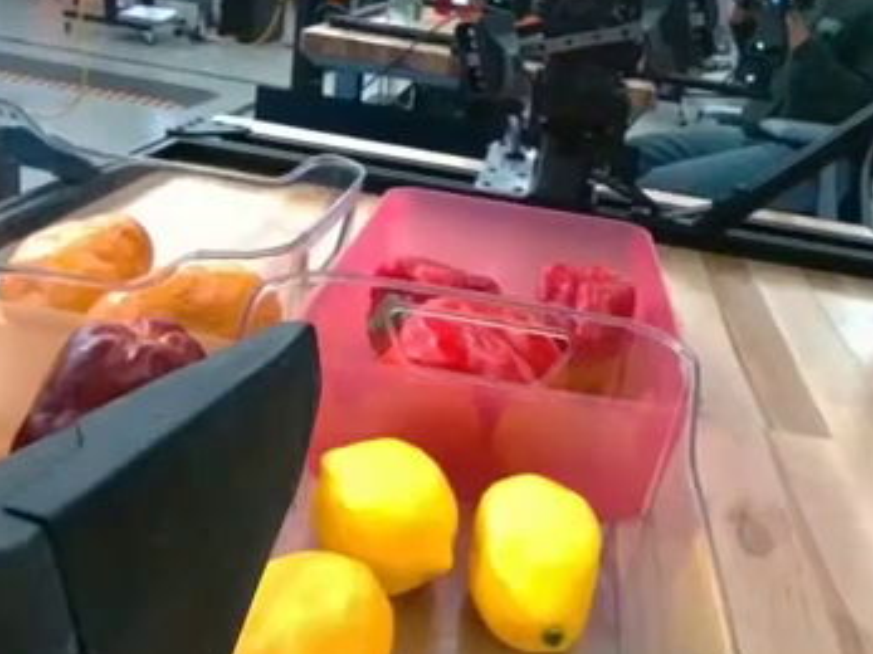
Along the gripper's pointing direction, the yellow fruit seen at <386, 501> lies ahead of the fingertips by 14cm.
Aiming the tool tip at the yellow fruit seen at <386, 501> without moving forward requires 7cm left and 14cm down.
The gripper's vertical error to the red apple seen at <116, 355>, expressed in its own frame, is 9cm down.
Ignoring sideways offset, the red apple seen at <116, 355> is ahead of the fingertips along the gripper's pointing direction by 16cm.
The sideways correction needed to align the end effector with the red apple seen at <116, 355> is 17cm left.
